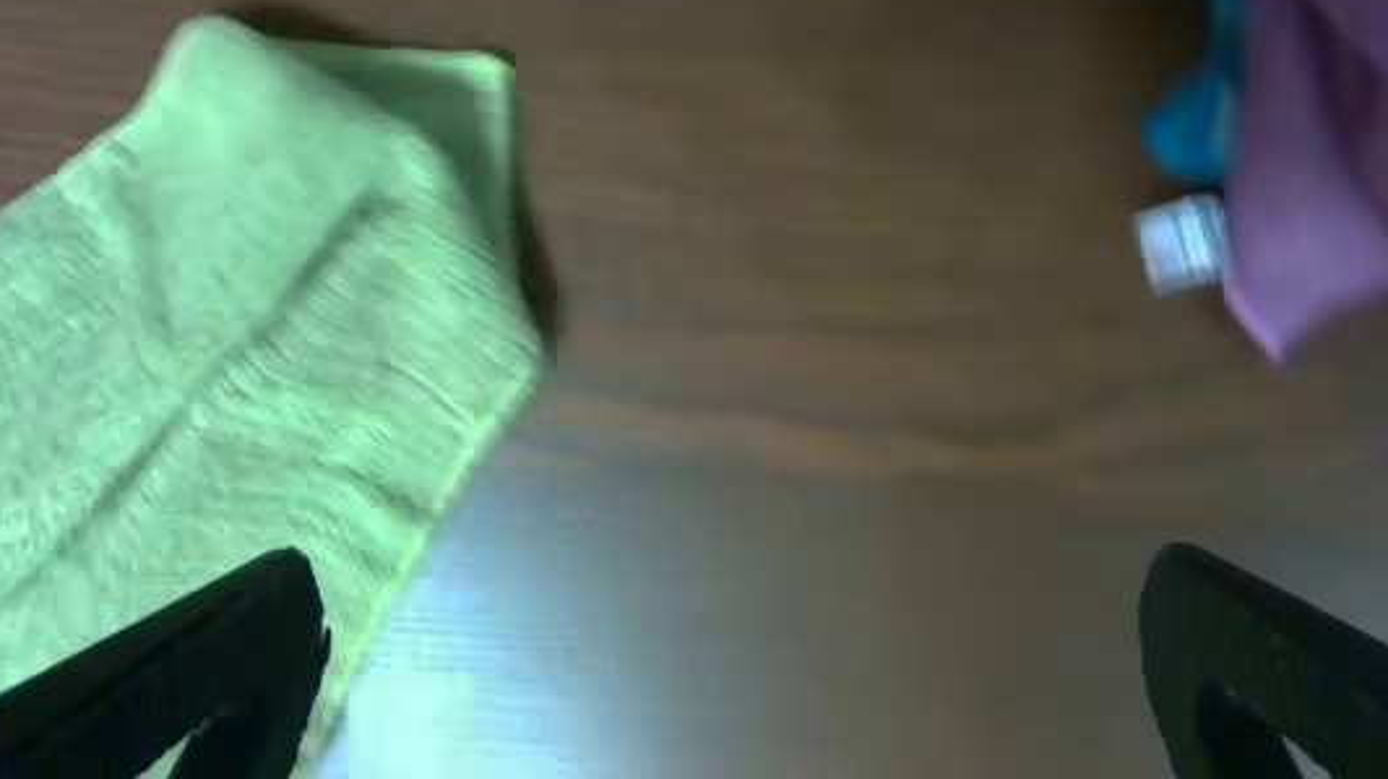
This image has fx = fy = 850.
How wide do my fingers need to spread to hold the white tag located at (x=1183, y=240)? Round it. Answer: 1 in, roughly.
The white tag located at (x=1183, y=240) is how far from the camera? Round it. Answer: I'd say 10 in.
